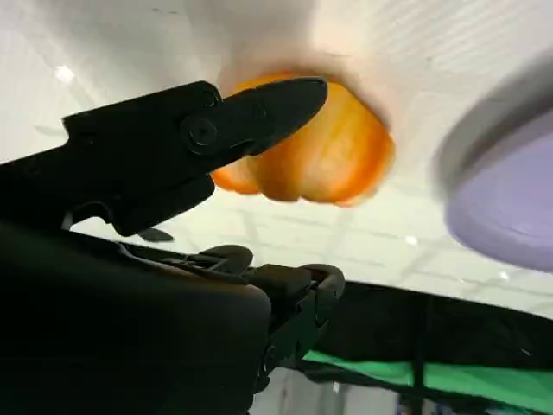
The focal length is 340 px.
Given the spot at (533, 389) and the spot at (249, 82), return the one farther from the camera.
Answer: The spot at (533, 389).
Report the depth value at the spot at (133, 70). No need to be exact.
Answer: About 0.18 m.
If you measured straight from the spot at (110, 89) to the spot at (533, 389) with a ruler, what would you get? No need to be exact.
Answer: About 0.90 m.
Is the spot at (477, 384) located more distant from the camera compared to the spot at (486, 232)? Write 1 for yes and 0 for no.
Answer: 1
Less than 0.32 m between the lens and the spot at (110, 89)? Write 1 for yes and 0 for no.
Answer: 1
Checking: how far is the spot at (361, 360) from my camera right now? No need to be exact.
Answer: About 0.70 m.
